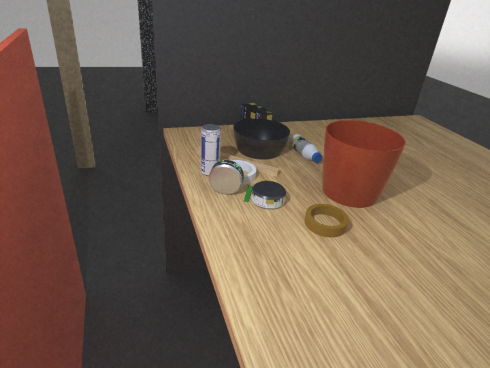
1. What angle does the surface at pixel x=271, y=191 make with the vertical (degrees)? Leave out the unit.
90
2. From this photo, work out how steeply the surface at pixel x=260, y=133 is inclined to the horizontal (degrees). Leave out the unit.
72
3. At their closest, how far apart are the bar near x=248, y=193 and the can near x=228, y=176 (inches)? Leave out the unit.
0.9
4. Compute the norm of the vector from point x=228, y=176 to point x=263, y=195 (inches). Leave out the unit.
3.9
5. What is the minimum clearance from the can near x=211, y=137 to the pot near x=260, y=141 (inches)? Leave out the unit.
4.3
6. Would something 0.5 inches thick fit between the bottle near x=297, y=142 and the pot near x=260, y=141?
Yep
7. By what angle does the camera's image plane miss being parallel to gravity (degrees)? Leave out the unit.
31
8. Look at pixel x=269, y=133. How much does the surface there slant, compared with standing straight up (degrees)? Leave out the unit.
18
